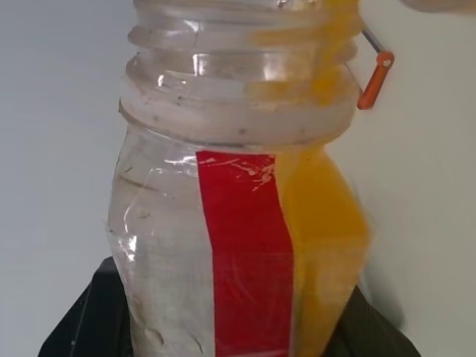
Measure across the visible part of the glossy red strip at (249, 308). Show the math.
Actual span ≈ 1.2 cm
Endpoints: (215, 310), (291, 307)
Apparent span = √((291 - 215)² + (310 - 307)²) = 76 px
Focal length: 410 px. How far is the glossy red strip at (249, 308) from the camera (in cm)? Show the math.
Depth = focal length × actual span / apparent span = 410 × 1.2 / 76 = 6.5 cm
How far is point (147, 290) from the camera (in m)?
0.067
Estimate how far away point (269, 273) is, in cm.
6.1
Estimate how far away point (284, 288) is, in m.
0.061
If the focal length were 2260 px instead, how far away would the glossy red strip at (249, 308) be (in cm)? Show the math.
Depth = focal length × actual span / apparent span = 2260 × 1.2 / 76 = 35.7 cm
